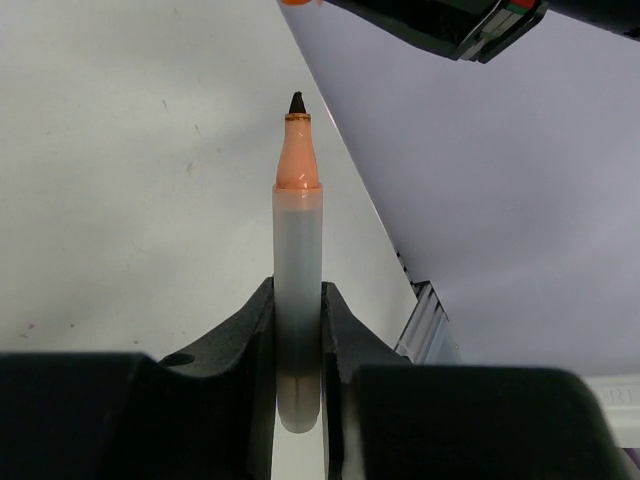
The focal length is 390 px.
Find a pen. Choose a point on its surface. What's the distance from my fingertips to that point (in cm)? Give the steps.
Where the fingertips would meet: pixel (303, 289), depth: about 14.9 cm
Pen: pixel (296, 189), depth: about 10.5 cm
Ahead = object depth - fingertip depth = 10.5 - 14.9 = -4.4 cm
Right of the fingertips: about 0.0 cm
Down from the fingertips: about -3.2 cm
Total distance = sqrt(ahead^2 + right^2 + down^2) = sqrt((-4.4)^2 + 0.0^2 + (-3.2)^2) = 5.4 cm
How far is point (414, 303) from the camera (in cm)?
66.3
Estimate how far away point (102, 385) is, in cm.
3.3
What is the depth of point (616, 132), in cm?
49.6
